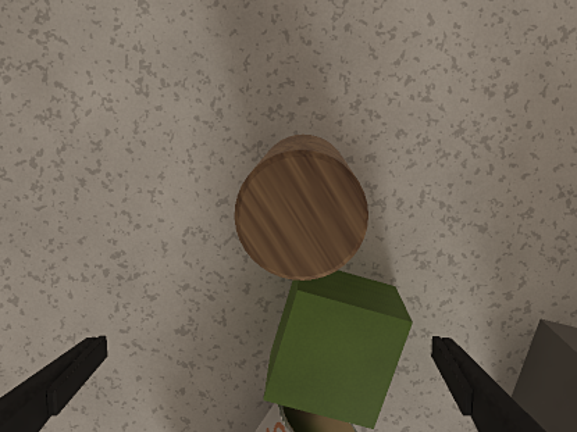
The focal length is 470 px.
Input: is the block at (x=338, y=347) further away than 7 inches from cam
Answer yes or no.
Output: No
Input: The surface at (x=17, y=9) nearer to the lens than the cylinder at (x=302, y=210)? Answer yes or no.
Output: No
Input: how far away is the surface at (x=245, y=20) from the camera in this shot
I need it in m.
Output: Approx. 0.146 meters
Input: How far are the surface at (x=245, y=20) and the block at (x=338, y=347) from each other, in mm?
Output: Approx. 104 millimeters
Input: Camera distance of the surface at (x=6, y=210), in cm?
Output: Approx. 16.4 centimeters
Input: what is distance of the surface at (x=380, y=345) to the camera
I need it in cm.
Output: Approx. 13.9 centimeters
